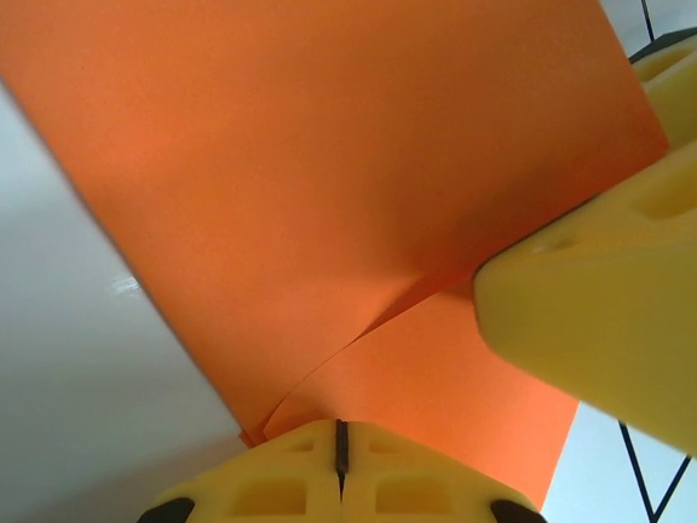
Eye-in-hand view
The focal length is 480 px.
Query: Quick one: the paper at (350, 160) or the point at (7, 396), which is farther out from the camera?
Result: the paper at (350, 160)
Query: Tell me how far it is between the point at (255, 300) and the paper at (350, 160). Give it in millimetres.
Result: 34 mm
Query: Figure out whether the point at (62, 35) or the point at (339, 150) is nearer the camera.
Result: the point at (62, 35)
